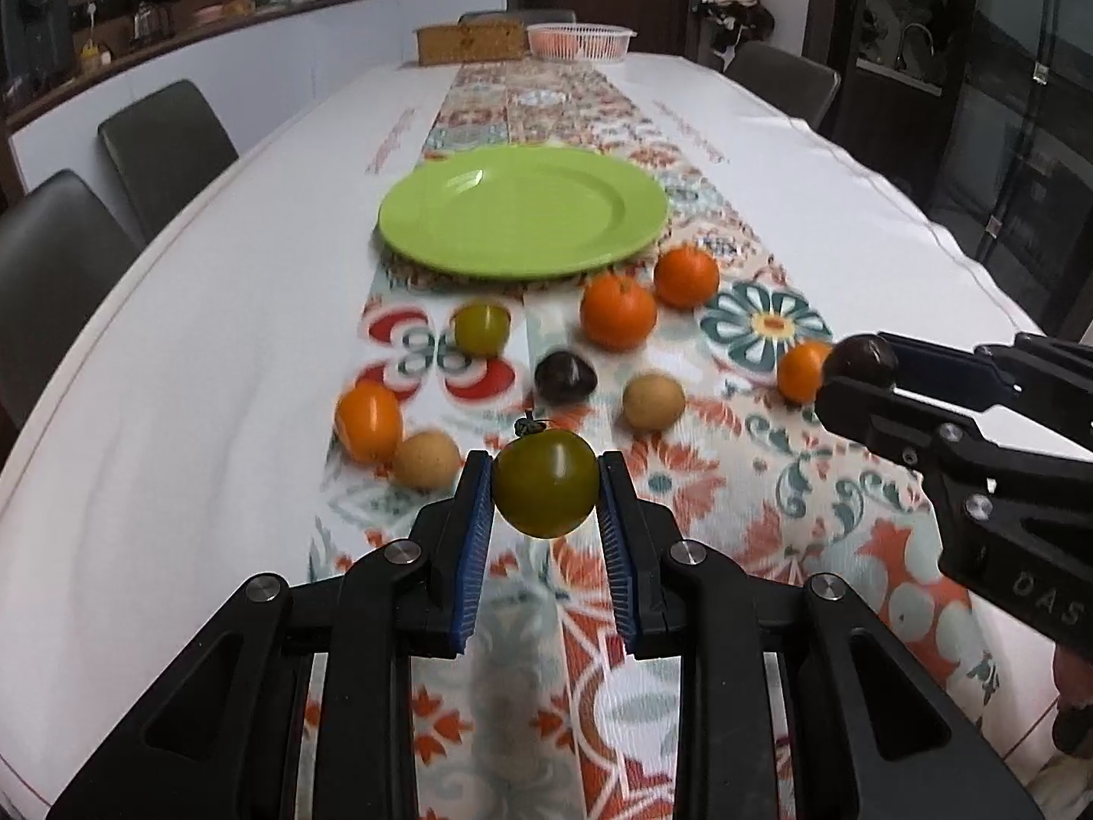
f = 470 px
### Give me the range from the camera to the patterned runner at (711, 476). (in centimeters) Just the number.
19.5

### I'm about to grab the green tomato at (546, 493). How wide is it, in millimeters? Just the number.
27

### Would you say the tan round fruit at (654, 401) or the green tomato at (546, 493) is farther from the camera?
tan round fruit

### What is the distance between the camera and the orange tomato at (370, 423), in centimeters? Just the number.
18.8

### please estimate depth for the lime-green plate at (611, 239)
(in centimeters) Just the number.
30.9

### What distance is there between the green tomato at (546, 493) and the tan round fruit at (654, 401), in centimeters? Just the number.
10.9

